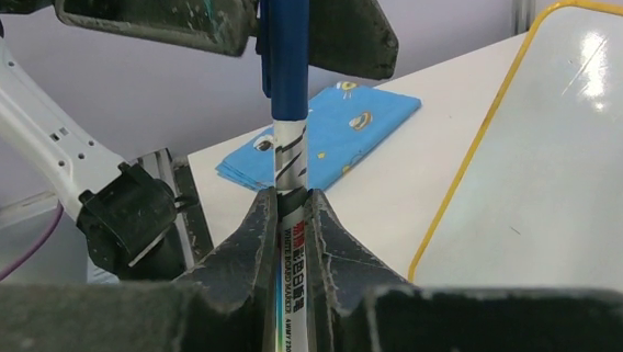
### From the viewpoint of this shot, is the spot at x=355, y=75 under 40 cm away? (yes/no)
Yes.

